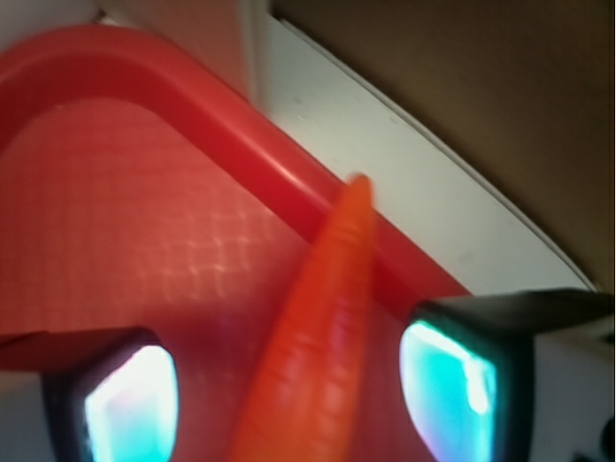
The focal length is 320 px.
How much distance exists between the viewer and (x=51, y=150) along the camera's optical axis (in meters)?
0.094

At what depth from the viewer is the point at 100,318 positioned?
92mm

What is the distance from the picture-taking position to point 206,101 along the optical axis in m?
0.088

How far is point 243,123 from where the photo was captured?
0.087 meters

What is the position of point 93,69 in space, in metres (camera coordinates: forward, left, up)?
(0.092, 0.067, 0.051)

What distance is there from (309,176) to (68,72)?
84mm

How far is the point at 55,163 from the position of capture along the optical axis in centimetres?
9.4

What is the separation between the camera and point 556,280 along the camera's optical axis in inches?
4.39

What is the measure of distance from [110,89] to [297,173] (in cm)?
6.9

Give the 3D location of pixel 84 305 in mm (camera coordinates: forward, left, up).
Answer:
(91, 69, -23)

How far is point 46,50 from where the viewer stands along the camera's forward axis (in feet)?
0.283

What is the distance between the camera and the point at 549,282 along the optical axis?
11.1cm

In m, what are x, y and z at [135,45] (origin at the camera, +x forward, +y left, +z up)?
(0.088, 0.051, 0.055)

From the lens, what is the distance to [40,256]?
91 millimetres
